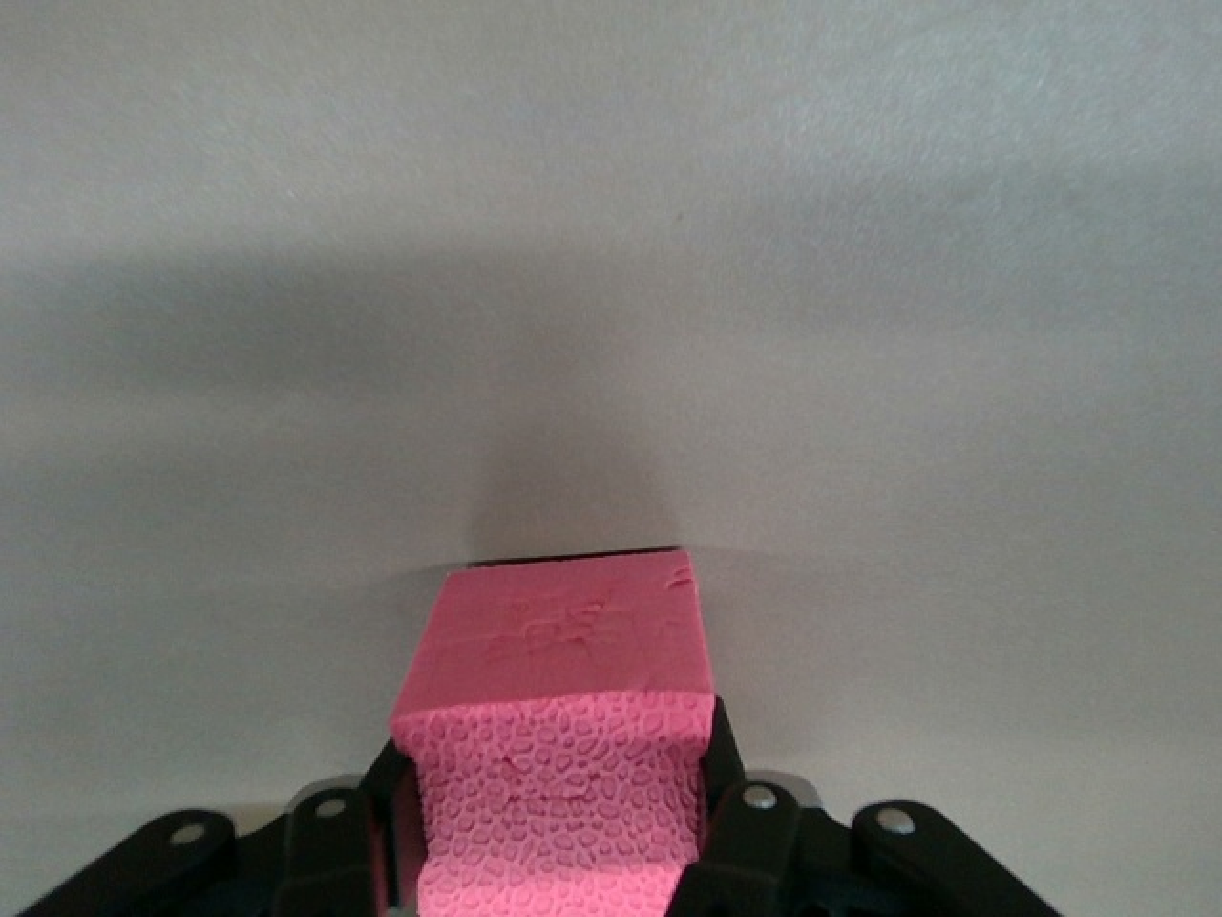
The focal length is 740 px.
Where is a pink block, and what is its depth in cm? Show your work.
Location: (554, 717)
Edge pixels: (407, 753), (710, 729)
Size in the image = √((710 - 407)² + (753 - 729)²) = 304 px
Physical size ≈ 5.3 cm
Depth = focal length × physical size / size in the image = 740 × 5.3 / 304 = 12.9 cm
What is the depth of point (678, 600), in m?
0.16
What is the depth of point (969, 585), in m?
0.19
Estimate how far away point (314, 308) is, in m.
0.17
